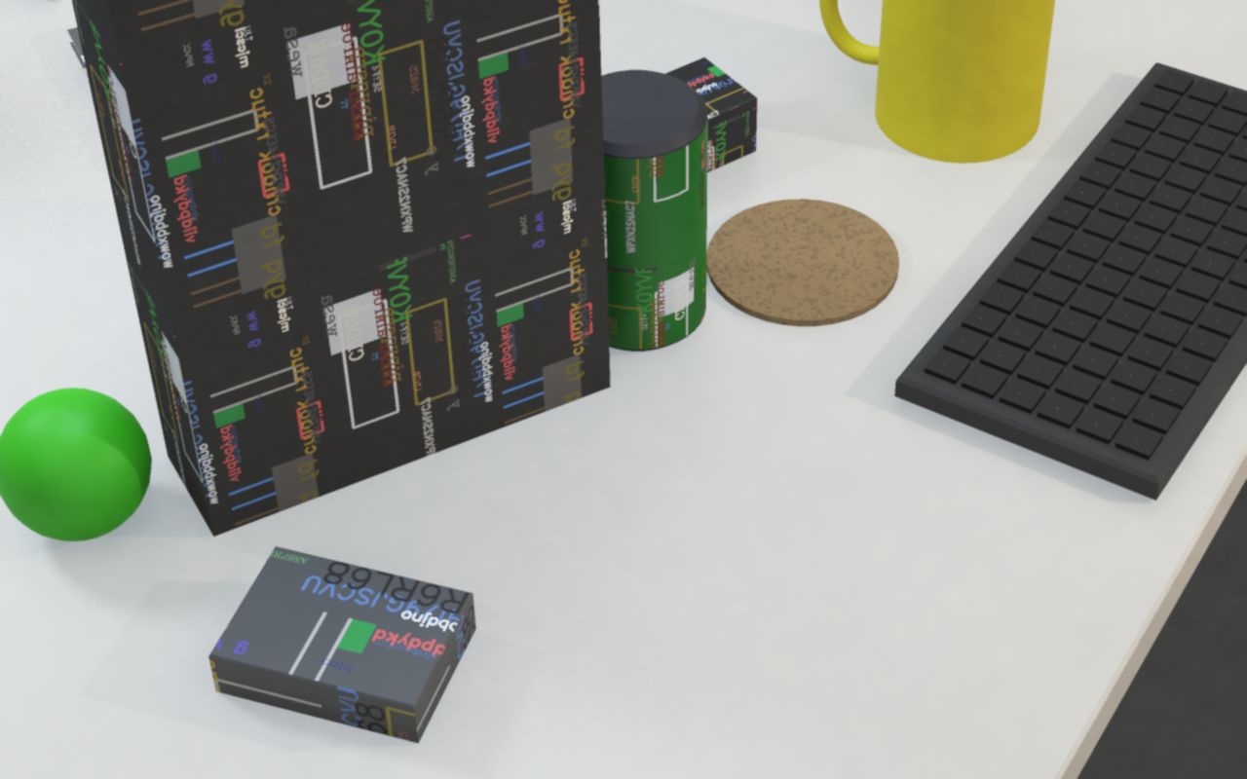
Of the coaster at (803, 262) and the ball at (73, 464), the one nearer the lens is the ball.
Of the surface at (619, 59) and the can at (654, 207), the one nearer the lens is the can at (654, 207).
Of the surface at (343, 138) and the keyboard at (1113, 296), the one nearer the lens is the surface at (343, 138).
Of the surface at (1067, 642) and the surface at (1029, 281), the one nearer the lens is the surface at (1067, 642).
The surface at (631, 150) sits 1017 millimeters from the camera.
